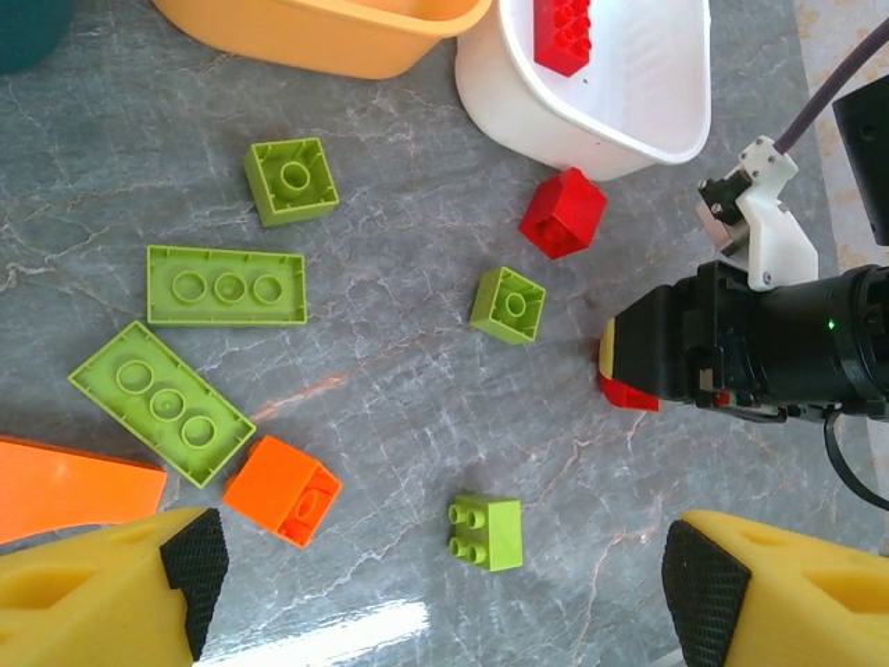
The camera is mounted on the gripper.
hand lateral shift for the small green lego at (485, 531):
Right 2 cm
the small green lego at (485, 531) along-axis offset from the fingertips:
12 cm
